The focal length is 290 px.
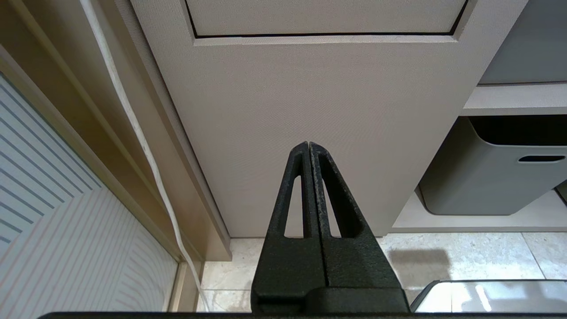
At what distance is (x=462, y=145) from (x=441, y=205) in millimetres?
189

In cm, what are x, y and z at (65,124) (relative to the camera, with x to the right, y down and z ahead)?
(-22.1, -4.1, 29.1)

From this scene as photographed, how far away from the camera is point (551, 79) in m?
0.413

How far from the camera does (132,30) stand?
28.3 centimetres

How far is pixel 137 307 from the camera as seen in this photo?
0.456 metres

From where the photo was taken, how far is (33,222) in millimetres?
267

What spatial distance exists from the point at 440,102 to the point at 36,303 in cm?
50.1

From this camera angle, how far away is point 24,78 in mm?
246

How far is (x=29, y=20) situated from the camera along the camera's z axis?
239 mm

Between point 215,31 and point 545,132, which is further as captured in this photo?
point 545,132

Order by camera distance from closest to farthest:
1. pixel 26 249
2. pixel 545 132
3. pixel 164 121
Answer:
1. pixel 26 249
2. pixel 164 121
3. pixel 545 132

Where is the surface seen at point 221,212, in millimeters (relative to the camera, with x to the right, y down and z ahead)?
(-132, 103, 628)

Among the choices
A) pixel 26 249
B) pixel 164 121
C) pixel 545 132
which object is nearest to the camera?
pixel 26 249

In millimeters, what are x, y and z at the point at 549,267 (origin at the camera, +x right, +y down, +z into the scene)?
(648, 247, 681)

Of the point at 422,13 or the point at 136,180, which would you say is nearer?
the point at 422,13

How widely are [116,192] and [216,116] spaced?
0.171m

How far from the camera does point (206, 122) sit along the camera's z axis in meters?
0.409

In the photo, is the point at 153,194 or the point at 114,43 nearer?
the point at 114,43

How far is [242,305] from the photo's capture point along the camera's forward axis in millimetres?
663

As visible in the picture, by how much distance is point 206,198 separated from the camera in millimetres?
528

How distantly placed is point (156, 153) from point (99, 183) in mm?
77

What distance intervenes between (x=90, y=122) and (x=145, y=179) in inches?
5.06

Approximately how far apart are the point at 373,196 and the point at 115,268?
45.2 cm
